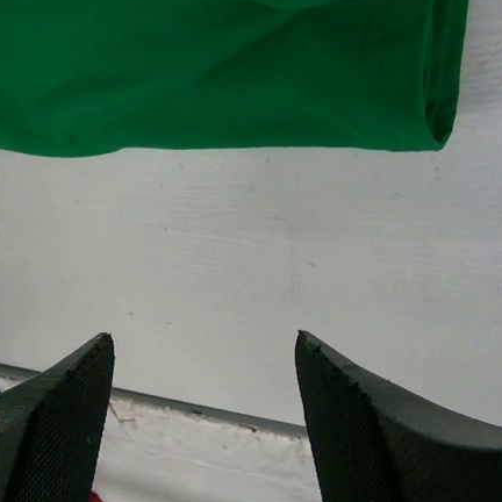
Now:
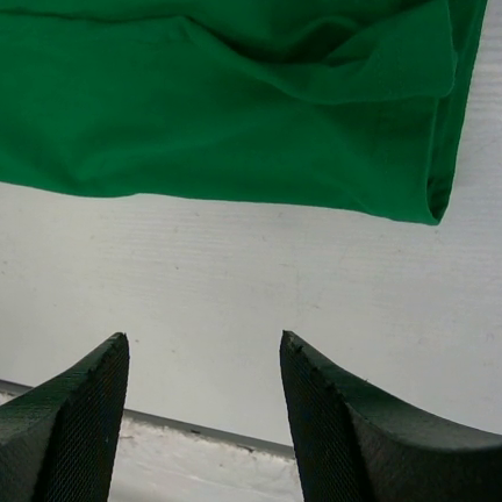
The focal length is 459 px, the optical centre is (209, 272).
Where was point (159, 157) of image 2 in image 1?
[138, 103]
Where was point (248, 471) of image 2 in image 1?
[252, 452]
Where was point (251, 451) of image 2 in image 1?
[254, 431]
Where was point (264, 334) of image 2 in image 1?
[258, 298]
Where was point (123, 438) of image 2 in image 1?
[125, 422]
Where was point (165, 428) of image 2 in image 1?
[166, 409]
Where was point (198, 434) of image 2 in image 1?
[199, 414]
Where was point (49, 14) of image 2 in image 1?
out of view
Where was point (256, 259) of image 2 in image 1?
[245, 214]
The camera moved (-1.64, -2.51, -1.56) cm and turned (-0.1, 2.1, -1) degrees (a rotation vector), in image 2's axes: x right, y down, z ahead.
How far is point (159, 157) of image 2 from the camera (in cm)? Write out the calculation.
Same point in image 1: (138, 103)
Lens distortion: small
Without the rotation = (138, 103) rotated by (0.1, -2.1, 1) degrees = (124, 100)
Shift in y = 100 - 157 = -57 px
Pixels from centre = 100 - 272 = -172 px
Depth = (focal length · move down - pixels from centre · move ahead) / shift = (459 · (-2.51) - (-172) · (-1.56)) / (-57) = (-1152.09 - 268.32) / (-57) = -1420.41 / (-57) = 24.9 cm
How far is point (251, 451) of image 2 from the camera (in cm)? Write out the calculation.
Same point in image 1: (254, 431)
Lens distortion: small
Without the rotation = (254, 431) rotated by (0.1, -2.1, 1) degrees = (234, 430)
Shift in y = 430 - 451 = -21 px
Pixels from centre = 430 - 272 = 158 px
Depth = (focal length · move down - pixels from centre · move ahead) / shift = (459 · (-2.51) - 158 · (-1.56)) / (-21) = (-1152.09 - (-246.48)) / (-21) = -905.61 / (-21) = 43.1 cm
